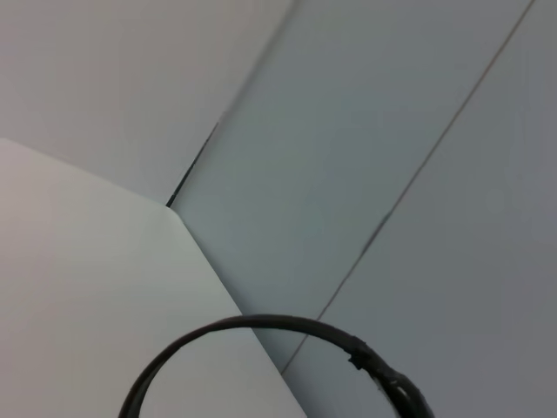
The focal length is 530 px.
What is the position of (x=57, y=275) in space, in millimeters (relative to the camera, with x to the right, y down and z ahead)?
(-203, 58, 475)

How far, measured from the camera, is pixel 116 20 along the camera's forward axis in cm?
70.5

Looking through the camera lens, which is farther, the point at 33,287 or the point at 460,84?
the point at 460,84

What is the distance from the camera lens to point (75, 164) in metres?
0.769

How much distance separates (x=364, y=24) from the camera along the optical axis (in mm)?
669

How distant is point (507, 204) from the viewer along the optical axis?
44.7cm

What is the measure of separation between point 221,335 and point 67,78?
412 millimetres

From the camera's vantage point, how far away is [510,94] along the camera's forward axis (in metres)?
0.484

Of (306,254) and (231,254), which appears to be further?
(231,254)

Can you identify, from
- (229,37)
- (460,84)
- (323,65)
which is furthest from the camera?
(229,37)

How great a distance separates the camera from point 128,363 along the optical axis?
0.420m

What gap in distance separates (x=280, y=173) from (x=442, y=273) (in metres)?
0.285

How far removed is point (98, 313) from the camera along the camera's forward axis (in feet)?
1.505

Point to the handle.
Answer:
(262, 323)

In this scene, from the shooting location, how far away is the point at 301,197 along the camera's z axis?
0.646 metres

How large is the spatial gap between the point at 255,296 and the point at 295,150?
19.5 centimetres

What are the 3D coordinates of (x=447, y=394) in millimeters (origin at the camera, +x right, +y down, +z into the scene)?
(130, 147, 424)

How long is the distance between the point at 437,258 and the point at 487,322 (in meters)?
0.077
